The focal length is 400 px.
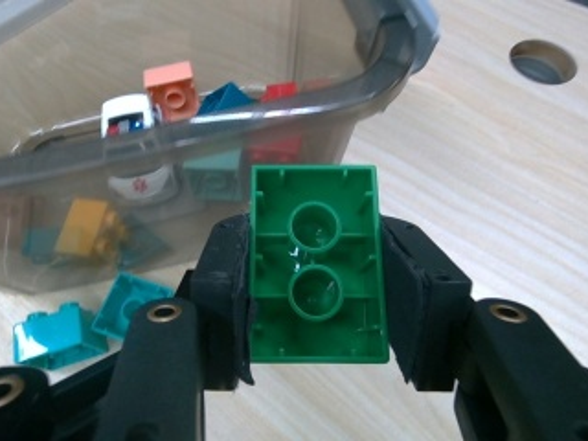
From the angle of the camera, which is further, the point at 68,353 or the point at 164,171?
the point at 68,353

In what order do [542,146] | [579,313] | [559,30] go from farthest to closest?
[559,30]
[542,146]
[579,313]

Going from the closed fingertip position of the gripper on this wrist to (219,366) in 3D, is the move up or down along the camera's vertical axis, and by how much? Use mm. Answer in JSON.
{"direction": "down", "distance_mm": 21}

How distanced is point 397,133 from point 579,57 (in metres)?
0.170

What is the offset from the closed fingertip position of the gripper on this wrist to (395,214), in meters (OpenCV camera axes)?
(0.059, -0.010, 0.141)

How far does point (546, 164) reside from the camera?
273 mm

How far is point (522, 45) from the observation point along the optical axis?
33.1 cm

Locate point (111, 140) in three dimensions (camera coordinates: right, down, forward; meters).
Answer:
(-0.054, -0.023, 0.115)

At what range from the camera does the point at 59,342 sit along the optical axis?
0.602ft

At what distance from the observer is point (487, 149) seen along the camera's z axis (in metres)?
0.278

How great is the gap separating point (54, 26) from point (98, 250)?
0.721 feet

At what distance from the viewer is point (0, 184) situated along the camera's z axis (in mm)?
107

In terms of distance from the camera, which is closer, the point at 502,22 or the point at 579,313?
the point at 579,313

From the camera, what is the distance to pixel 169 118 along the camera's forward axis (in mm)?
273

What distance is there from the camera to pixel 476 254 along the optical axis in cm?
24.2

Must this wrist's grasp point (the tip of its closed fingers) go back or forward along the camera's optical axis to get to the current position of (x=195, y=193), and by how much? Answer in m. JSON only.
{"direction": "forward", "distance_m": 0.048}

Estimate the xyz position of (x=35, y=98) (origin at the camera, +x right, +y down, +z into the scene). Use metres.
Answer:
(-0.195, -0.092, 0.292)

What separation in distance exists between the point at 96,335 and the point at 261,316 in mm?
155

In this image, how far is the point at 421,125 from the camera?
0.939ft

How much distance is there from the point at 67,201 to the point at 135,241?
0.051 m

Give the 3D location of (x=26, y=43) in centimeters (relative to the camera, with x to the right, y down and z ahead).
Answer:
(-21.0, -14.0, 30.3)

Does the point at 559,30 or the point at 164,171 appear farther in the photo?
the point at 559,30

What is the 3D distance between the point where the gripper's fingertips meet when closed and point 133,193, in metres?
0.075

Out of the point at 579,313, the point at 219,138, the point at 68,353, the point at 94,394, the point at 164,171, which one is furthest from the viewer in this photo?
the point at 579,313

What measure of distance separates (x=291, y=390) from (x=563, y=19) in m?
0.368

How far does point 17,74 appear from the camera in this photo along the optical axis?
11.86 inches

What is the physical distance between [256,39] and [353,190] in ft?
0.697
